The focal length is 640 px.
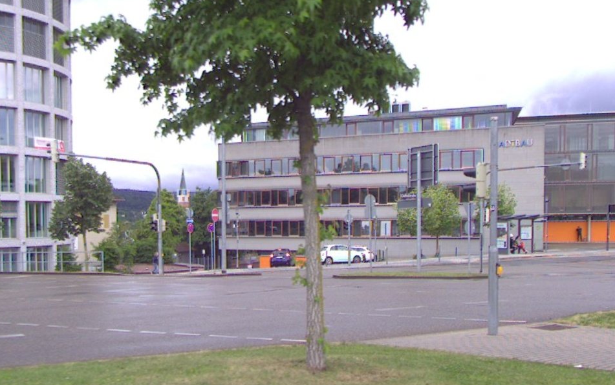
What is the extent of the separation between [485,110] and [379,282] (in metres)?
11.2

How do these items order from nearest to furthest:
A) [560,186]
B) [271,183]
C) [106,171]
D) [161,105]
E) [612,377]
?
[612,377] < [161,105] < [106,171] < [271,183] < [560,186]

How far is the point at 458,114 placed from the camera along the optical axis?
66.9 metres

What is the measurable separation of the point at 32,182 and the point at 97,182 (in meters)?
22.2

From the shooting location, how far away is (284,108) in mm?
7132

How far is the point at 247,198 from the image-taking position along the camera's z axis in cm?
7068

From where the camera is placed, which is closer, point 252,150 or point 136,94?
point 136,94

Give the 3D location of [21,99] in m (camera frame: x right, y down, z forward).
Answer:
(-23.23, -7.35, 49.88)

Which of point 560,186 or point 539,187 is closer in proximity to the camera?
point 539,187

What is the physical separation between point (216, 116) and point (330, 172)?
203 feet

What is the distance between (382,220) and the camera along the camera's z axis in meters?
61.5

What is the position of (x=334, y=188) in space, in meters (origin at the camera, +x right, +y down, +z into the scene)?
(2.67, -0.33, 68.67)

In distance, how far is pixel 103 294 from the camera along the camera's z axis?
17292 millimetres

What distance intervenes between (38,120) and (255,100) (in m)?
51.0

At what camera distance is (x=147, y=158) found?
3064cm

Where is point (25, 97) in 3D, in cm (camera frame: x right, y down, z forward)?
(-2304, -753, 5024)

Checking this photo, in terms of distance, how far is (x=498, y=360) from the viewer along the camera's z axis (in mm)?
7827

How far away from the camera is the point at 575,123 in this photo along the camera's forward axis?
75496mm

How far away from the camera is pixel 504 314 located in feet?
43.5

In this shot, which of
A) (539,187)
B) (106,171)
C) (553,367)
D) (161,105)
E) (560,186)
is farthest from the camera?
(560,186)

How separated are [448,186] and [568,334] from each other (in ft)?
183

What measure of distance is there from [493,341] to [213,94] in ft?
18.3
